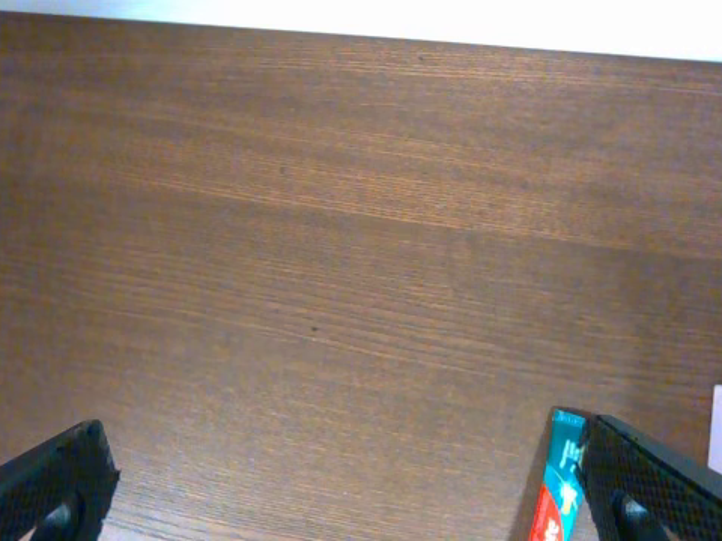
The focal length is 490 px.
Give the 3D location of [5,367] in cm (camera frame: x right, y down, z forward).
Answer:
(-29.2, 8.0, 39.2)

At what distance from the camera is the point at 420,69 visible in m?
0.39

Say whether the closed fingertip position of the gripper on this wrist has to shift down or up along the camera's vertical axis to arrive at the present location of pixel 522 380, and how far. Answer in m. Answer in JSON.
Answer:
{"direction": "down", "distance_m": 0.045}

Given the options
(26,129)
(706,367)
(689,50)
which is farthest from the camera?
(26,129)

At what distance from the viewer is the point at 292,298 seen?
37.5cm

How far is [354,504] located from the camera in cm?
35.2

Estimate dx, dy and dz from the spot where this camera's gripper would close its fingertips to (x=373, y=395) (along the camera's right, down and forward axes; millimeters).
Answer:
(12, 59, 265)

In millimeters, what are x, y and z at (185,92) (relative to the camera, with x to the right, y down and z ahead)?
(-148, -150, 407)

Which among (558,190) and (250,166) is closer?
(558,190)

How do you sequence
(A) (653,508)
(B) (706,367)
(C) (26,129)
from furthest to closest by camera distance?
(C) (26,129)
(B) (706,367)
(A) (653,508)

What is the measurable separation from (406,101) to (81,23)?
0.984 feet

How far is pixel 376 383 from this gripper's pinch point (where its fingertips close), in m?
0.27

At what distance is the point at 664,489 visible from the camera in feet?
0.24

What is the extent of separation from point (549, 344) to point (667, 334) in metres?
0.08

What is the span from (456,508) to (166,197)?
12.84 inches

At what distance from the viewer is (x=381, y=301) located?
36.9 cm

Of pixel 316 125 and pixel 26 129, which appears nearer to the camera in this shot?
pixel 316 125

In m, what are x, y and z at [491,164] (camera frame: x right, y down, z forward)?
(0.099, -0.081, 0.373)

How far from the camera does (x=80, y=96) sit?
0.42 m

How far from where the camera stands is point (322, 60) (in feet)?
1.31

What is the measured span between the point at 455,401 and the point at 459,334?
4.9 centimetres

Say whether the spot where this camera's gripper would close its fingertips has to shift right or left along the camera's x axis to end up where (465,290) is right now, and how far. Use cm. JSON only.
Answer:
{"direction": "right", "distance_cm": 8.0}

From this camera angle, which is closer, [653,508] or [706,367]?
[653,508]

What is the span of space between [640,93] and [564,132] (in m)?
0.06

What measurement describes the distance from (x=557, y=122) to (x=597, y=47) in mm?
68

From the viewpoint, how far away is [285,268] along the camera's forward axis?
37.9 centimetres

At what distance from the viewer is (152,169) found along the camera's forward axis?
0.40m
